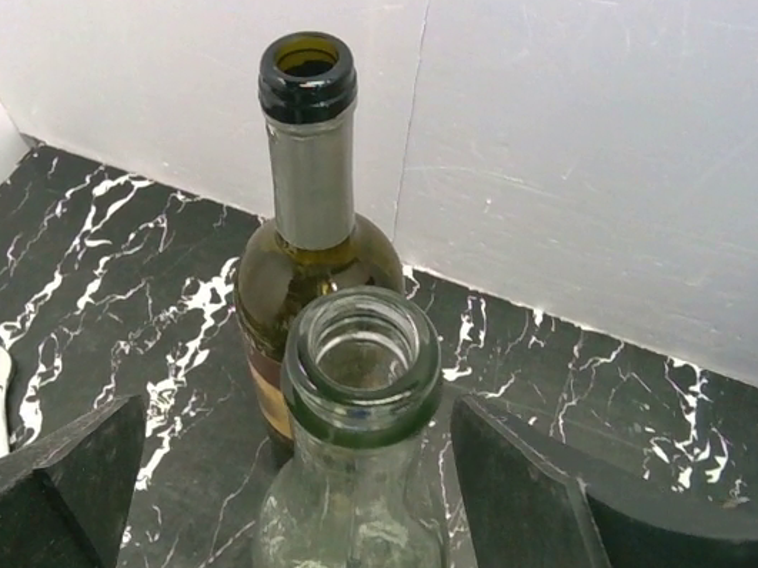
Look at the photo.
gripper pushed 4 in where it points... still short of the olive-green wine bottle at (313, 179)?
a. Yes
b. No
b
